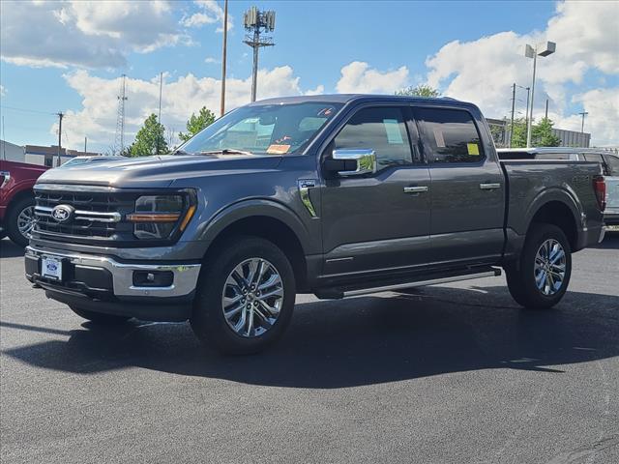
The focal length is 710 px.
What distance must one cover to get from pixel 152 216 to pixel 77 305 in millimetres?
980

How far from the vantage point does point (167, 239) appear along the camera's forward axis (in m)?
4.86

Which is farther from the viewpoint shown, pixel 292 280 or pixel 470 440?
pixel 292 280

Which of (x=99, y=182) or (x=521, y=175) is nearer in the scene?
(x=99, y=182)

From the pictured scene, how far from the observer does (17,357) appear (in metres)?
5.34

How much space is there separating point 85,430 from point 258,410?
0.99 meters

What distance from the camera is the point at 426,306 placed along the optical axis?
25.2ft

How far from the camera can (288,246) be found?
5.64m

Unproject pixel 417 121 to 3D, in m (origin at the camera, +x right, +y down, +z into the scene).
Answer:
(0.99, -1.02, 6.50)

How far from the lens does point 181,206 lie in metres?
4.90

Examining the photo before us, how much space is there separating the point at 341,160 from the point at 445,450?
261 centimetres

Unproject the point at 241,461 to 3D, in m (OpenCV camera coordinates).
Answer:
(-0.34, 1.14, 3.49)

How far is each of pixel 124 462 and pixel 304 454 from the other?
0.89 metres

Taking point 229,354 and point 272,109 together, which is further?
point 272,109

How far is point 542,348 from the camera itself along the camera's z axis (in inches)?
230

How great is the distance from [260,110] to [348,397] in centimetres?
306

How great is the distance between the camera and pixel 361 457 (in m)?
3.55

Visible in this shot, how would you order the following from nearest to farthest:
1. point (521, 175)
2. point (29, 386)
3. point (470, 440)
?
point (470, 440) < point (29, 386) < point (521, 175)

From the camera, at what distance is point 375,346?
19.0ft

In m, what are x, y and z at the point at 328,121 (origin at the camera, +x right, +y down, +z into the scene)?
(0.16, -0.92, 5.85)

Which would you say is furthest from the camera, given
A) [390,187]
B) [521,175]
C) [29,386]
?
[521,175]

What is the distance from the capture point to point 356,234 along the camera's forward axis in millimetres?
5801

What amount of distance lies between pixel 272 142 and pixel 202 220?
1.27 metres
